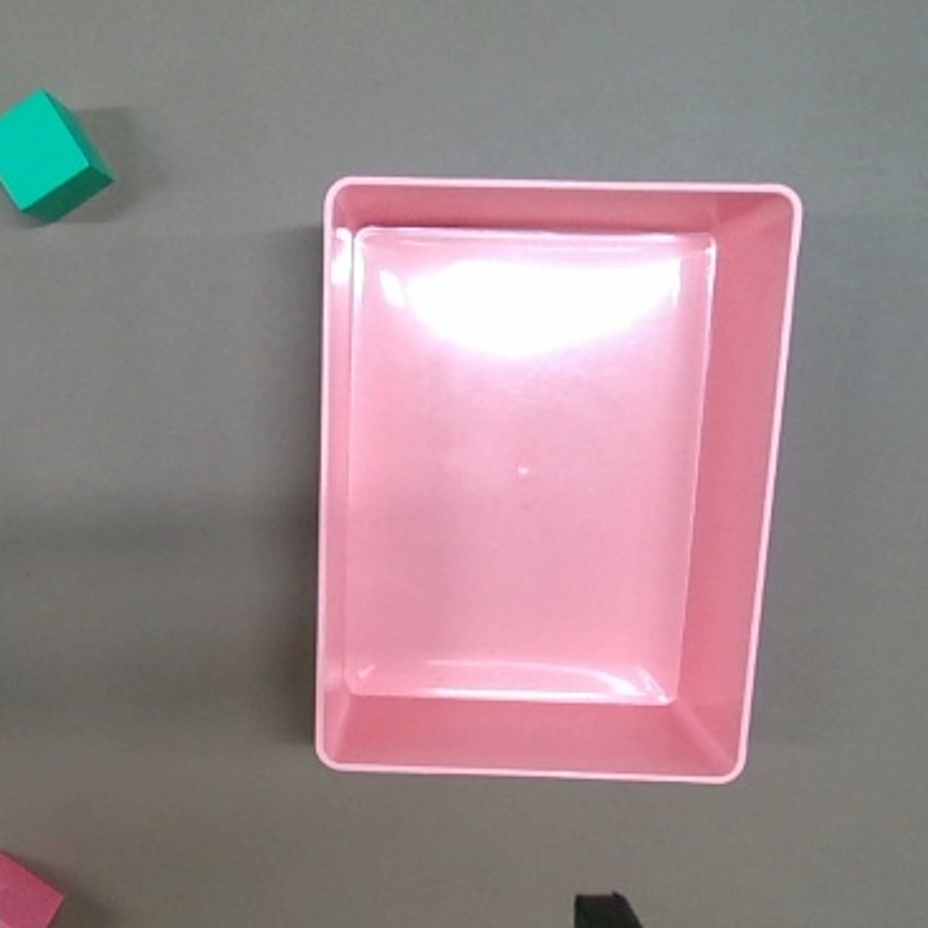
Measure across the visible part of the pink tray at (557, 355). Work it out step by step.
Physical size ≈ 32.7 cm
Edge pixels: (551, 771), (564, 185)
Size in pixels = √((564 − 551)² + (771 − 185)²) = 586 px
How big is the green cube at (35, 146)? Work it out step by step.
Physical size ≈ 6.3 cm
Edge pixels: (11, 110), (76, 206)
Size in pixels = √((76 − 11)² + (206 − 110)²) = 116 px
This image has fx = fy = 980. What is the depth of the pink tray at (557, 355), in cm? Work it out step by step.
Depth = focal length × physical size / size in pixels = 980 × 32.7 / 586 = 54.7 cm
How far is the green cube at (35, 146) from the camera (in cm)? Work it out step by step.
Depth = focal length × physical size / size in pixels = 980 × 6.3 / 116 = 53.2 cm
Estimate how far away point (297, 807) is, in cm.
68.2
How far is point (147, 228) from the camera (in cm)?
60.5
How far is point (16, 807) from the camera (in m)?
0.694
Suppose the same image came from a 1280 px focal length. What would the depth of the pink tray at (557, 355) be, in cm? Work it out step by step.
Depth = focal length × physical size / size in pixels = 1280 × 32.7 / 586 = 71.4 cm
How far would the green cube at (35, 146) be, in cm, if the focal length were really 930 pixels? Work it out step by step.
Depth = focal length × physical size / size in pixels = 930 × 6.3 / 116 = 50.5 cm
